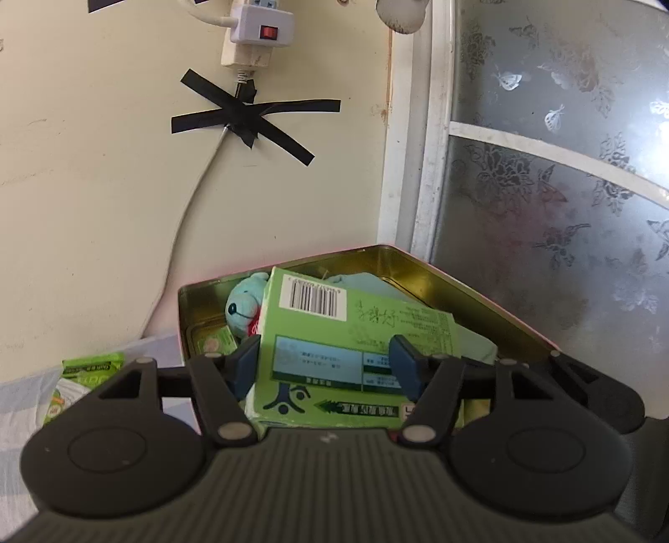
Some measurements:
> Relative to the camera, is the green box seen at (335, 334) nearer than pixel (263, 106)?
yes
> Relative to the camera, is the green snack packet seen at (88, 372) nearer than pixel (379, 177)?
yes
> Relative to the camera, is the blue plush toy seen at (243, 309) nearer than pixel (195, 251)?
yes
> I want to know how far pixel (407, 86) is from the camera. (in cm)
approximately 41.4 cm
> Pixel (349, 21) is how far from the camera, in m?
approximately 0.349 m
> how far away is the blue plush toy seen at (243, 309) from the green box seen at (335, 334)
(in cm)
approximately 19.3 cm
